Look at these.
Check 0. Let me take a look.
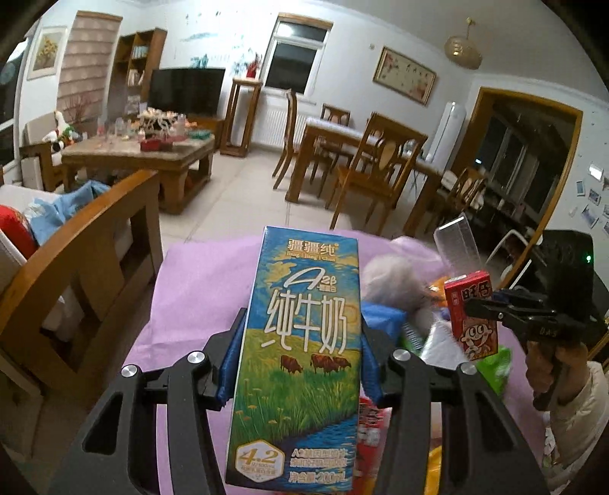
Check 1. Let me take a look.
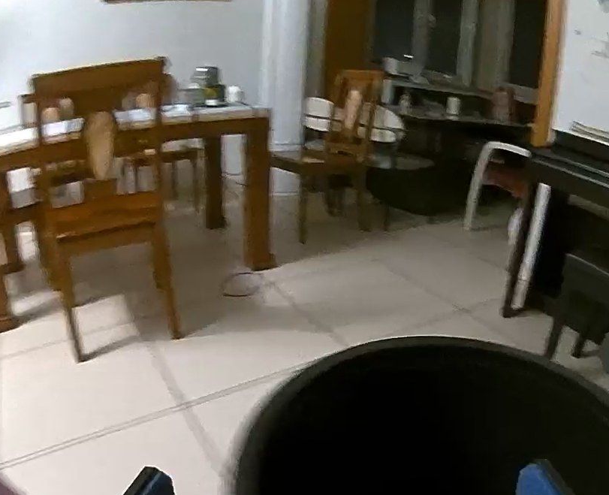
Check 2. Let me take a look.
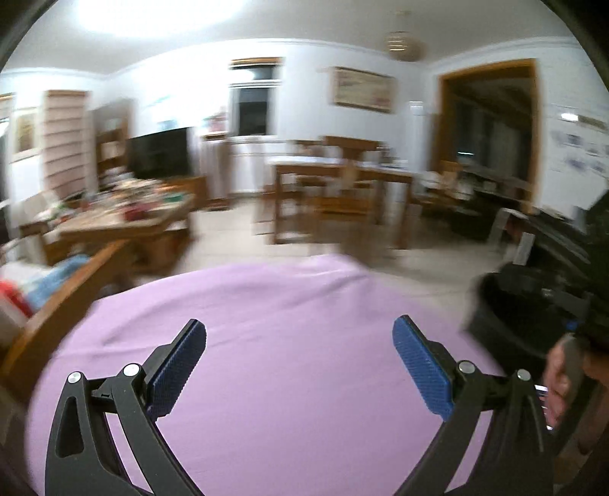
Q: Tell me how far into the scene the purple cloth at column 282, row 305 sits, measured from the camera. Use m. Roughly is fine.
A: 0.3
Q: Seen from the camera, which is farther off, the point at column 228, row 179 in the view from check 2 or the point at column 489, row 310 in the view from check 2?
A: point at column 228, row 179 in the view from check 2
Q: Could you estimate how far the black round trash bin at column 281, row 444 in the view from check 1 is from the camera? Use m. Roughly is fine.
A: 0.3
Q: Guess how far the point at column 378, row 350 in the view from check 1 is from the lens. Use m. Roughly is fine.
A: 0.3
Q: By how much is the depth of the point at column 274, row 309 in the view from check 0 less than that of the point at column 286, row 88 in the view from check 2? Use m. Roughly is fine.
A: 2.8
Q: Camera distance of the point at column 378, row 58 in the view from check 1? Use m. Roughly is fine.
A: 4.1
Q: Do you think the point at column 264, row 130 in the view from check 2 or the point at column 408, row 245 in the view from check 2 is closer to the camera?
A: point at column 408, row 245 in the view from check 2
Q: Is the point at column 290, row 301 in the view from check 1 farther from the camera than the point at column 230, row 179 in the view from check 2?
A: No.
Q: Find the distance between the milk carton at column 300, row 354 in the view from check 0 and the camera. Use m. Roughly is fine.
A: 0.1
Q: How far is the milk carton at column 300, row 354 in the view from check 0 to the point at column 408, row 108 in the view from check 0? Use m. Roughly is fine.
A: 4.0
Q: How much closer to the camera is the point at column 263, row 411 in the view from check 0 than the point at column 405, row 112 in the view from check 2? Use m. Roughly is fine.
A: 3.0
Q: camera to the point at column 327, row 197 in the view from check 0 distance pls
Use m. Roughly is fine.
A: 2.5
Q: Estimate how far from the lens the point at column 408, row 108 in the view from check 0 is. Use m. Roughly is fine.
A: 2.9
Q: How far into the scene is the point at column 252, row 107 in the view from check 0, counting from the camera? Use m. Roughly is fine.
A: 2.7
